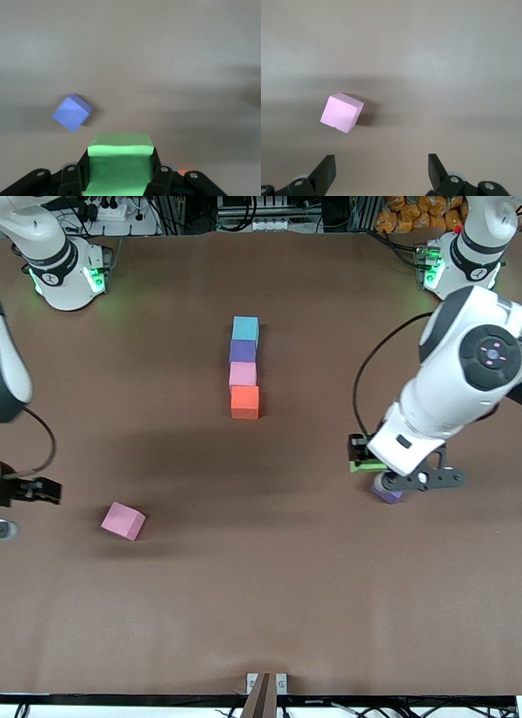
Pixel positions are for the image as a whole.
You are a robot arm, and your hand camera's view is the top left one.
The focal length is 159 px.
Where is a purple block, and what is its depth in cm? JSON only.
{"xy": [72, 113], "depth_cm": 34.9}
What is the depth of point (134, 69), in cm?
40.7
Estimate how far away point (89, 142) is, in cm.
42.7
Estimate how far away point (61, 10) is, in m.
0.360
